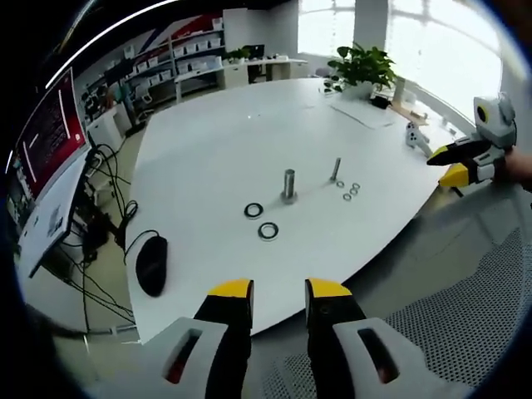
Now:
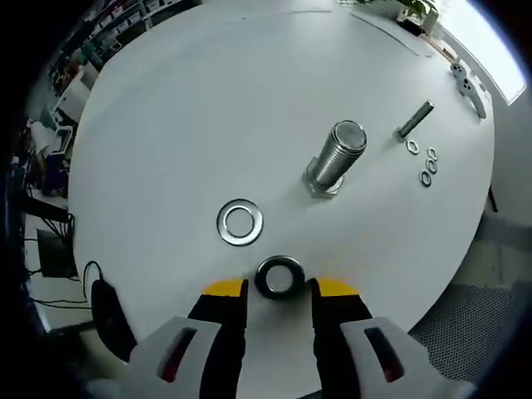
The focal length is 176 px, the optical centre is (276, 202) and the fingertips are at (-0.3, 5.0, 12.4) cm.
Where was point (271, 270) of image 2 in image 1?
[265, 227]
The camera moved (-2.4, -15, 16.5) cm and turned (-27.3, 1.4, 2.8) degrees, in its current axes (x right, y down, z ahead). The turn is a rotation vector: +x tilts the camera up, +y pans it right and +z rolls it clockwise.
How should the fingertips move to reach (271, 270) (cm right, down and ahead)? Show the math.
In image 1: (265, 227)
Lens distortion: small
Without the rotation = (265, 227) rotated by (27.3, -1.4, -2.8) degrees = (259, 141)
Shift in y = 141 - 270 = -129 px
Pixels from centre = 141 - 202 = -61 px
Depth = (focal length * move down - pixels from centre * move ahead) / shift = (176 * (-15) - (-61) * 16.5) / (-129) = (-2640 - (-1006.5)) / (-129) = -1633.5 / (-129) = 12.7 cm
Right of the camera ≈ -0.3 cm
Down from the camera ≈ 5.2 cm
From the fingertips = (right, down, depth) - fingertips = (-0.3, 5.2, 12.7) - (-0.3, 5.0, 12.4) = (0.0, 0.2, 0.3) cm
Is that point where the fingertips would close? yes
